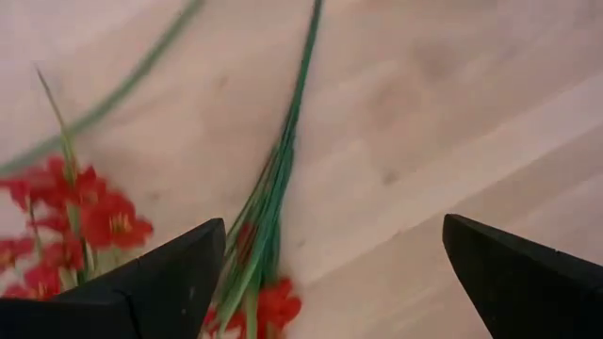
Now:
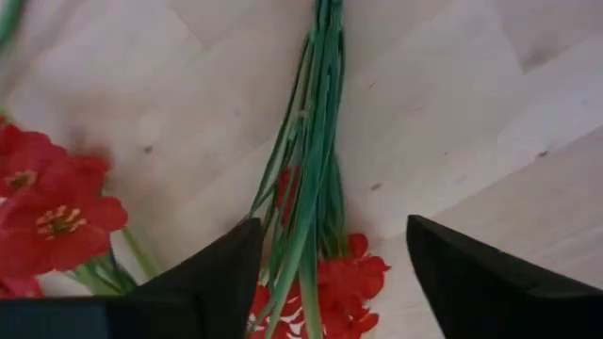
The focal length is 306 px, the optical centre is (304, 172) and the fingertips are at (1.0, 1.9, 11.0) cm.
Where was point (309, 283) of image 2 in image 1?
[252, 299]
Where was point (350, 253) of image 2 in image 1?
[279, 290]
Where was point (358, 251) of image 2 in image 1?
[285, 287]
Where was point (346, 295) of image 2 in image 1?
[274, 317]
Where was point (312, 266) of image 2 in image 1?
[256, 288]
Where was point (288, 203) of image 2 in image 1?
[245, 246]
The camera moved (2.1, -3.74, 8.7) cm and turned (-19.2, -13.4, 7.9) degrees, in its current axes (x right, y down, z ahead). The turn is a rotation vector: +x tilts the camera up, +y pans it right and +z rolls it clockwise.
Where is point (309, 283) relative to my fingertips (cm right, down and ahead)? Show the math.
In image 1: (252, 299)
Lens distortion: small
Without the rotation = (252, 299) rotated by (19.2, 13.4, -7.9) degrees = (335, 190)
Disparity in y = 190 − 283 = -93 px
Pixels from centre = 190 − 172 = 18 px
Depth = (focal length × move down − pixels from centre × move ahead) / disparity = (306 × (-3.74) − 18 × 8.7) / (-93) = (-1144.44 − 156.6) / (-93) = -1301.04 / (-93) = 14.0 cm
Right of the camera = (x − centre x) × depth / focal length = (309 − 304) × 14.0 / 306 = 0.2 cm
Down from the camera = (y − centre y) × depth / focal length = (283 − 172) × 14.0 / 306 = 5.1 cm
From the fingertips = (right, down, depth) − fingertips = (0.2, 5.1, 14.0) − (1.0, 1.9, 11.0) = (-0.8, 3.2, 3.0) cm
Between the fingers? no
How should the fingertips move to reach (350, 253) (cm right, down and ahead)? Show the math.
In image 1: (279, 290)
Lens distortion: small
Without the rotation = (279, 290) rotated by (19.2, 13.4, -7.9) degrees = (359, 180)
Disparity in y = 180 − 253 = -73 px
Pixels from centre = 180 − 172 = 8 px
Depth = (focal length × move down − pixels from centre × move ahead) / disparity = (306 × (-3.74) − 8 × 8.7) / (-73) = (-1144.44 − 69.6) / (-73) = -1214.04 / (-73) = 16.6 cm
Right of the camera = (x − centre x) × depth / focal length = (350 − 304) × 16.6 / 306 = 2.5 cm
Down from the camera = (y − centre y) × depth / focal length = (253 − 172) × 16.6 / 306 = 4.4 cm
From the fingertips = (right, down, depth) − fingertips = (2.5, 4.4, 16.6) − (1.0, 1.9, 11.0) = (1.5, 2.5, 5.6) cm
Between the fingers? no
